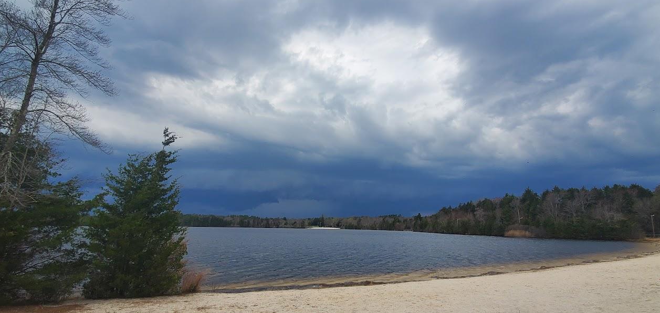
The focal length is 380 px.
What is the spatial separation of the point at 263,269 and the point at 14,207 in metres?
17.8

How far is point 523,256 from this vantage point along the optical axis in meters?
39.4

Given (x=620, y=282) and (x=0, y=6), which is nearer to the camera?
(x=0, y=6)

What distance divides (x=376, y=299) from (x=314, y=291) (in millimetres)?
3777

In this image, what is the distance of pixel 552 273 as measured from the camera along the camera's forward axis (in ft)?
65.9

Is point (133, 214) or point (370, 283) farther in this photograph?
point (370, 283)

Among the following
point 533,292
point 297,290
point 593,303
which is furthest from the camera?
point 297,290

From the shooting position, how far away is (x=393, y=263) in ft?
108

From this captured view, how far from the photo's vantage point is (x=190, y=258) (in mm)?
35209

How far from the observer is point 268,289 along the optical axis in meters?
18.4

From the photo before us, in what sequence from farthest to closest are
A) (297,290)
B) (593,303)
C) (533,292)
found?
(297,290) → (533,292) → (593,303)

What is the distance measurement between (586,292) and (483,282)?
4.64 metres

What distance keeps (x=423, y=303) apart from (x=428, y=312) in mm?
1519

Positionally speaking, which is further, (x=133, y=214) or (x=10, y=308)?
(x=133, y=214)

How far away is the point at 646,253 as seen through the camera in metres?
37.4

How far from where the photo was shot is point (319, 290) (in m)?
16.4

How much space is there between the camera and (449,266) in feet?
97.9

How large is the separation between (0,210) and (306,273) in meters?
17.5

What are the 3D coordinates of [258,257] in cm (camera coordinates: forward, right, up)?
(3597, -661, -948)

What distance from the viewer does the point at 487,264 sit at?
101 feet

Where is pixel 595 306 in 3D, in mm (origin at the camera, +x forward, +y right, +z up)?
(10561, 7594, -4298)

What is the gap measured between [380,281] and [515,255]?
2689cm

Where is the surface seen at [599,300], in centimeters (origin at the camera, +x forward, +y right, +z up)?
(1148, 837, -446)
